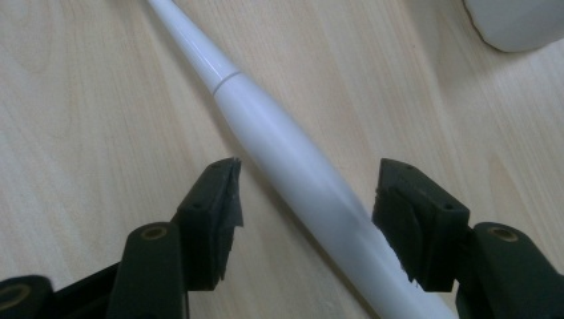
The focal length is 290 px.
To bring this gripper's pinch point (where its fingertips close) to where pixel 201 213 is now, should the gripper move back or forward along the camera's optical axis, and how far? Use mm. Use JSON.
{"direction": "back", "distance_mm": 46}

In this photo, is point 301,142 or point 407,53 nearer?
point 301,142

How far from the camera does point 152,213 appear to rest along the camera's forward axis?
4.96 inches

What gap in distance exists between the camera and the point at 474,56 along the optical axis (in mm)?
162

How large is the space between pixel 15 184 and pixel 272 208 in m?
0.11

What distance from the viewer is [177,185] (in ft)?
0.42

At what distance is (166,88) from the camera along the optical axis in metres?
0.13

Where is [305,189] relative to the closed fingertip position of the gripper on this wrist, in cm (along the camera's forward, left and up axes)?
(0.6, -0.1, -0.6)

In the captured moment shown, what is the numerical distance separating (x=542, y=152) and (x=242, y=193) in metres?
0.17

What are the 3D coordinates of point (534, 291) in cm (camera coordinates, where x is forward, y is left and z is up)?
(5.0, -4.4, -2.3)

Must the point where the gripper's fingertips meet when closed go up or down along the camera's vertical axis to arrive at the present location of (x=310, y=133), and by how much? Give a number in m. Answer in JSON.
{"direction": "up", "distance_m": 0.019}

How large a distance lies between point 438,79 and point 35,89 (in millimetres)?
195

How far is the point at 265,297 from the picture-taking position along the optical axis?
130 mm

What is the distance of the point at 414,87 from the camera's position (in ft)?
0.50

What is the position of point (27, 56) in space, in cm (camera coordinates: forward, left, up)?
(12.5, 11.0, 4.5)

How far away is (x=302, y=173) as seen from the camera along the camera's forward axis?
0.388 feet

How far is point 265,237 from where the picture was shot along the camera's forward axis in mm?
133

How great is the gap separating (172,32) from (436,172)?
0.481ft

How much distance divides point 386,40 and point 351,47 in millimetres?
21

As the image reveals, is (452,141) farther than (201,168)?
Yes

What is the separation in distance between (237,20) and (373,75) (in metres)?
0.07

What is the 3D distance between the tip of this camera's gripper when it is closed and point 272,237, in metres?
0.04

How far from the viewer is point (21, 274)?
11.6cm

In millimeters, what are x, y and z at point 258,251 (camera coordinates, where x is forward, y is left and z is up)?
(131, 10, -42)
